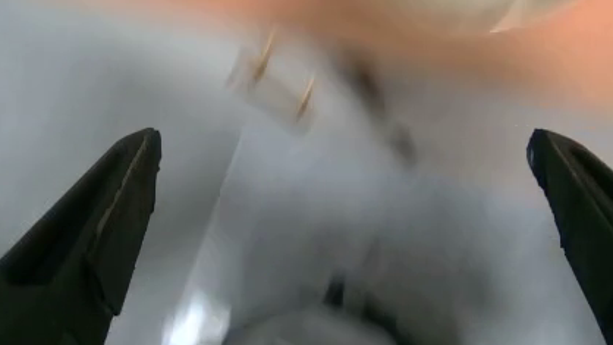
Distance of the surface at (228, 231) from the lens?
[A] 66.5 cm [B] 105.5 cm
[B] 105.5 cm
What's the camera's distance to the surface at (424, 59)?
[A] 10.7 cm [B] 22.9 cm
[B] 22.9 cm
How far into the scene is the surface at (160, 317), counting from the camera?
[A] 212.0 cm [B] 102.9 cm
[B] 102.9 cm
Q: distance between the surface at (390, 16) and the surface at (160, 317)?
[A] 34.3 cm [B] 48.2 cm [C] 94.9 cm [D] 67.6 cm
[C] 94.9 cm
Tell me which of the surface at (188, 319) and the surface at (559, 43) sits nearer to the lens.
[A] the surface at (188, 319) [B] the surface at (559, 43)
[B] the surface at (559, 43)
